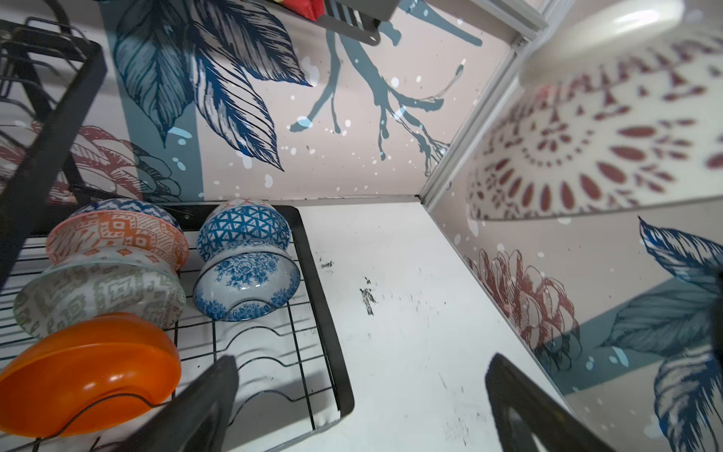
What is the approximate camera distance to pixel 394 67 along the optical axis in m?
0.466

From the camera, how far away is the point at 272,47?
0.370 meters

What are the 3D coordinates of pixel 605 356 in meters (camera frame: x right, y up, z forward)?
(0.436, -0.227, 0.451)

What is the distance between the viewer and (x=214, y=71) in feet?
1.182

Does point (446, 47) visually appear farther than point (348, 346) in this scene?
Yes

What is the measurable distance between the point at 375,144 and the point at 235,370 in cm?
52.5

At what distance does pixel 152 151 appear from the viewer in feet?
1.285

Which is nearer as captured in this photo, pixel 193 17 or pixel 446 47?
pixel 193 17

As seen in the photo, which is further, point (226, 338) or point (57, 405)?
point (226, 338)

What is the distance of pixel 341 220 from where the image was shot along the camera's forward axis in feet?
1.794

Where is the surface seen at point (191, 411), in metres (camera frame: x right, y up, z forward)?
(-0.047, -0.049, 0.070)

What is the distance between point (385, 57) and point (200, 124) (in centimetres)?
32.2

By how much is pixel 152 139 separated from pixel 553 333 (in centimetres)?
79.2

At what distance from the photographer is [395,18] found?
16.08 inches

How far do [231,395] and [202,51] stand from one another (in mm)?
402

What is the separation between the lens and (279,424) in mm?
274

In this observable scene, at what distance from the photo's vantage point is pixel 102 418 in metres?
0.227

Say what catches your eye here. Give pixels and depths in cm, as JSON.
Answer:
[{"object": "dish rack", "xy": [324, 314], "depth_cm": 33.2}]
